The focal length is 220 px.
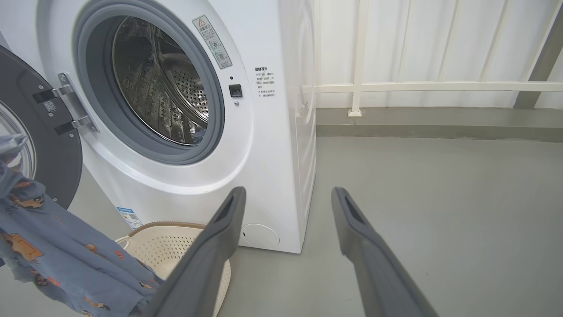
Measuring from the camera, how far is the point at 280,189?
1.531 feet

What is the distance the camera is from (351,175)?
867 mm

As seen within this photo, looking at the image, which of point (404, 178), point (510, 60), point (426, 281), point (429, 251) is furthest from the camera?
point (510, 60)

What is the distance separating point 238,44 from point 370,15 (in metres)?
0.885

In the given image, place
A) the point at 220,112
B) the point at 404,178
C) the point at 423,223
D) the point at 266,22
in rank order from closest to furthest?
the point at 266,22 < the point at 220,112 < the point at 423,223 < the point at 404,178

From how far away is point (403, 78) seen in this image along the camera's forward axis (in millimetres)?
1042

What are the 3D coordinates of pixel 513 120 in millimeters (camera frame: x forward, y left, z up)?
(940, -1065, 166)

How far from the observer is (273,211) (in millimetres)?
512

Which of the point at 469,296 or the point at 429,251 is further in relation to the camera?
the point at 429,251

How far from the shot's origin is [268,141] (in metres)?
0.406

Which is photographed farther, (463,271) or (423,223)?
(423,223)

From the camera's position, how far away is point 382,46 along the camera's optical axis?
98.7 centimetres

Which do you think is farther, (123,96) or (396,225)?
(396,225)

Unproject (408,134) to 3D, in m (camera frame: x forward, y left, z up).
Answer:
(1.032, -0.612, 0.110)

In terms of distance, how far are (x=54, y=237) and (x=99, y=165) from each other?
12.66 inches

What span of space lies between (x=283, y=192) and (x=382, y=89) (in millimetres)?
872

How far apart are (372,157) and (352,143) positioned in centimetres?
14.3

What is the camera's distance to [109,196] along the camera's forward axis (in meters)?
0.637

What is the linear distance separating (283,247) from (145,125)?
50.2 cm

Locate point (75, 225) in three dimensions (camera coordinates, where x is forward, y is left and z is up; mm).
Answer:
(332, 329, -109)

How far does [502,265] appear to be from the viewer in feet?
1.644

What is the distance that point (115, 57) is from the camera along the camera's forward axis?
50.0 cm

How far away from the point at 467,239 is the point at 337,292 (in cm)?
39.6
